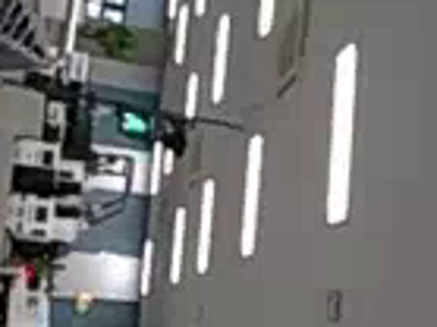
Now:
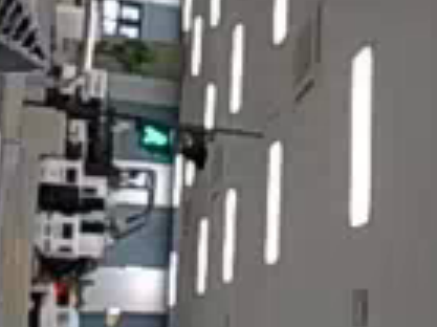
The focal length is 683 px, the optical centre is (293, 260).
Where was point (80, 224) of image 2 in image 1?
[54, 208]
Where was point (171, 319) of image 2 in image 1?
[143, 307]
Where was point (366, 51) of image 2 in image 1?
[351, 49]
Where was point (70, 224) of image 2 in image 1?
[44, 207]
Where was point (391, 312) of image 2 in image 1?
[364, 311]
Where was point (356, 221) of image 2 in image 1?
[333, 218]
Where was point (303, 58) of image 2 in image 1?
[288, 51]
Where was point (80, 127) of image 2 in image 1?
[59, 110]
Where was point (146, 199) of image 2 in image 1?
[123, 186]
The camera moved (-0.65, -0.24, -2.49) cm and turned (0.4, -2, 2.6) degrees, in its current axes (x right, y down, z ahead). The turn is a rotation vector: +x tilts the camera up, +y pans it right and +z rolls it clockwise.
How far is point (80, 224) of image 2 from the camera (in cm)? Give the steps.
Match in image 1: (54, 208)
Lens distortion: small
Corrected for the turn = (54, 208) rotated by (-0.4, 2, -2.6) degrees = (79, 224)
Parallax in x = 79 - 80 = -1 px, too small to triangulate
Depth ≈ 848.7 cm
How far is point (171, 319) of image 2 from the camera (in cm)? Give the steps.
Match in image 1: (143, 307)
Lens distortion: small
Corrected for the turn = (143, 307) rotated by (-0.4, 2, -2.6) degrees = (170, 318)
Parallax in x = 170 - 171 = -1 px, too small to triangulate
Depth ≈ 1058.0 cm
